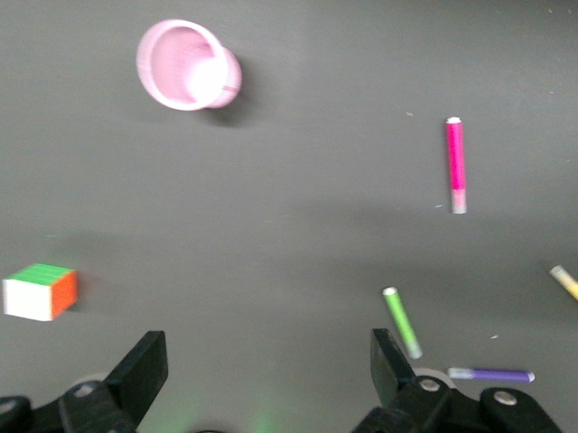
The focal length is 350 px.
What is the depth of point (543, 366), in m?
0.56
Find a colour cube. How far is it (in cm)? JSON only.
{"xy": [39, 292], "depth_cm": 50.3}
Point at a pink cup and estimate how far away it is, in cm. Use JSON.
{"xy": [190, 72], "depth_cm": 45.7}
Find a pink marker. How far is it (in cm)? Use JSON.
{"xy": [452, 124], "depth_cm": 46.0}
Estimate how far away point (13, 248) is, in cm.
55.0
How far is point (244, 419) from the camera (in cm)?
62.9
